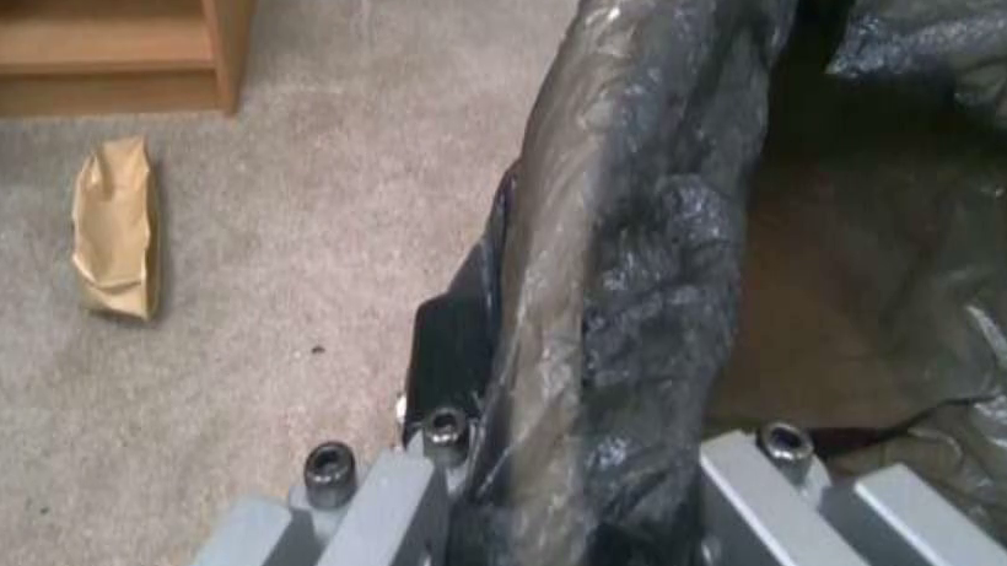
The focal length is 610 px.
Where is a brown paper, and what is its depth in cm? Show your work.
Position in the image: (116, 203)
Edges: (115, 140), (115, 312)
Apparent size = 312 − 140 = 172 px
True size ≈ 19.4 cm
Distance = focal length × true size / apparent size = 610 × 19.4 / 172 = 68.8 cm
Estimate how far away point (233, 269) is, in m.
0.73
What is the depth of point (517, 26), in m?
1.09
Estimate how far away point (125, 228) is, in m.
0.69
